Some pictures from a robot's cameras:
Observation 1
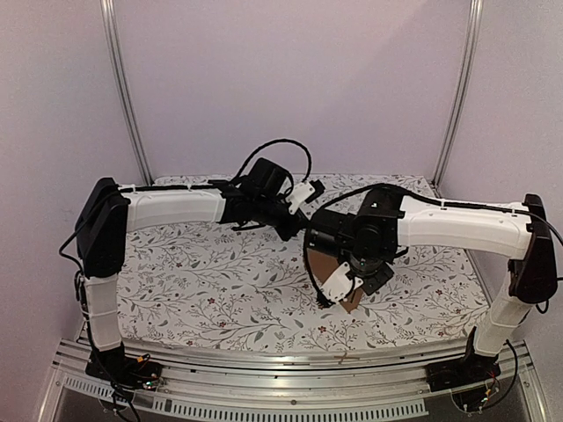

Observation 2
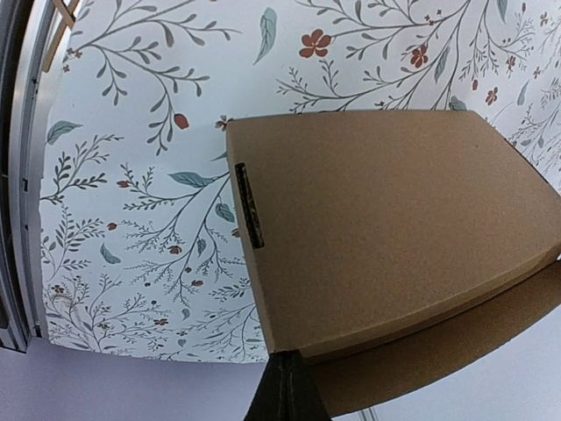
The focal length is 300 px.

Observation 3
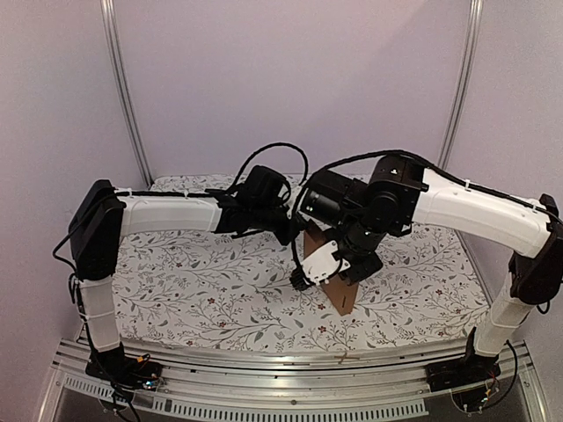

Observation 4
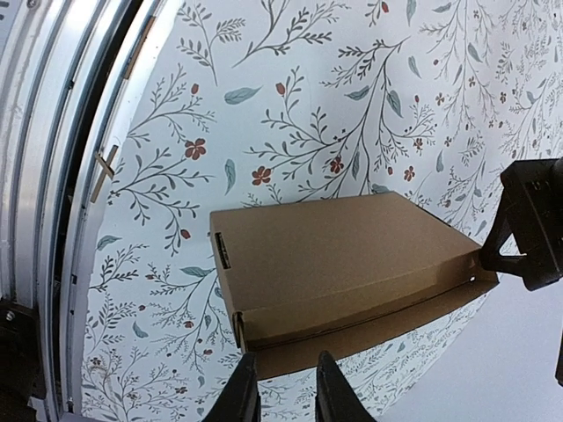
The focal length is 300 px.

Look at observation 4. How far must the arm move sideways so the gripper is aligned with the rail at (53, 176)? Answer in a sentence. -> The arm's lateral step to align the jaws with the rail at (53, 176) is 197 mm left.
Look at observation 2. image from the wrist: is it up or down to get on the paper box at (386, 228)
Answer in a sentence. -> For the jaws to point directly at the paper box at (386, 228), the camera frame direction is up.
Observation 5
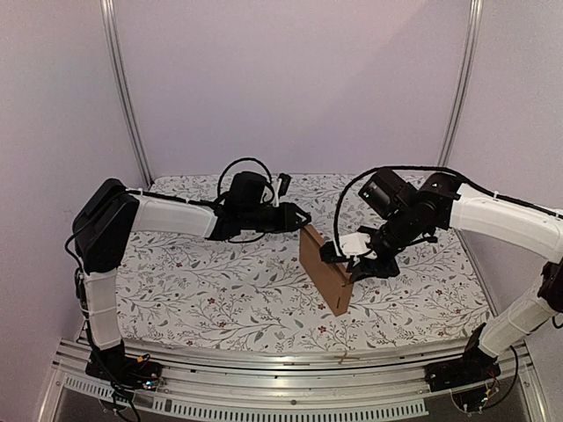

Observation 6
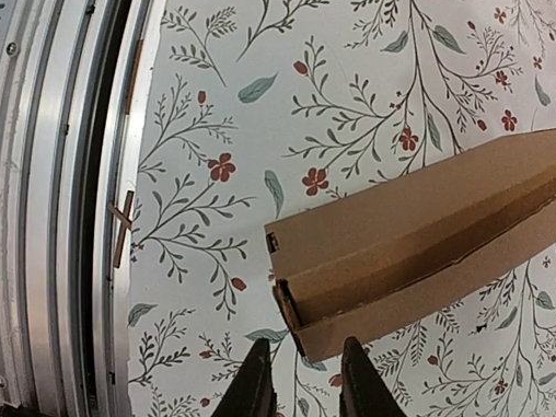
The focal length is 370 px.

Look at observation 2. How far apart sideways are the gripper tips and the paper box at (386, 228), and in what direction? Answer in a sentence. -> The TCP must translate sideways to align with the paper box at (386, 228), by 42 mm right.
